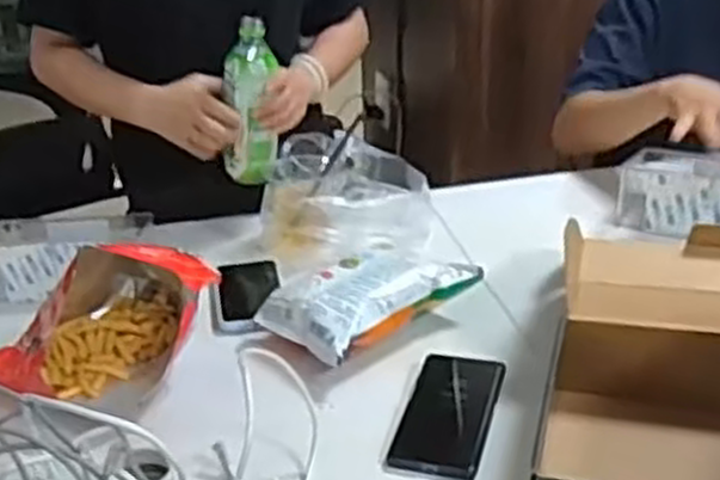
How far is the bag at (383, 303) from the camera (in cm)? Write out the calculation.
Endpoints: (256, 323), (482, 274)
Real span ≈ 24.5 cm
Span in pixels = √((482 - 256)² + (323 - 274)²) = 231 px
Focal length ≈ 930 px
Depth = focal length × real span / span in pixels = 930 × 24.5 / 231 = 98.6 cm
